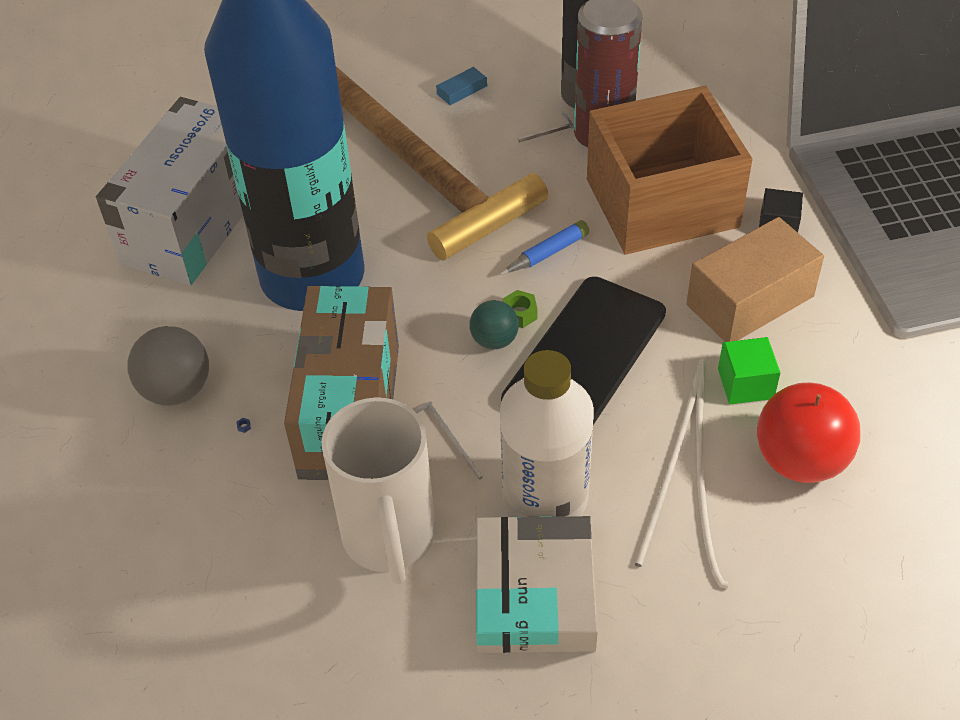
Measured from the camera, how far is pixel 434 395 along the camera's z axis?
3.265 ft

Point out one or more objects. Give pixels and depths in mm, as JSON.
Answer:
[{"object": "box", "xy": [535, 585], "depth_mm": 857}, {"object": "hex key", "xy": [451, 436], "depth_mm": 966}]

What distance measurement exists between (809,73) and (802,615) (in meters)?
0.480

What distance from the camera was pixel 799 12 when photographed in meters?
1.071

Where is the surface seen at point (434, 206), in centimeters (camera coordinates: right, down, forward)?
(-3.9, -13.3, 112.5)

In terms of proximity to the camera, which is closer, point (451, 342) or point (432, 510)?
point (432, 510)

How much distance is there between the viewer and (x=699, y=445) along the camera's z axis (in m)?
0.953

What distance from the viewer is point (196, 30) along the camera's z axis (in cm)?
129.2

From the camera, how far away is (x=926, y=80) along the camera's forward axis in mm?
1134

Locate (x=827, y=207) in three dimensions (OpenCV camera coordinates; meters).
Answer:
(0.292, -0.128, 1.094)

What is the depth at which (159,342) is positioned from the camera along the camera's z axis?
3.142ft

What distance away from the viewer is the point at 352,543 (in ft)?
2.901

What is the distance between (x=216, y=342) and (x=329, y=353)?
0.476 feet

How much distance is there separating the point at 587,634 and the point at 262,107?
415mm

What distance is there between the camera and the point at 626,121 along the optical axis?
1092 millimetres

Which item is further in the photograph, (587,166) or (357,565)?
(587,166)

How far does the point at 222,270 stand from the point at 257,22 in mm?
280

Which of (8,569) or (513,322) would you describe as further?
(513,322)
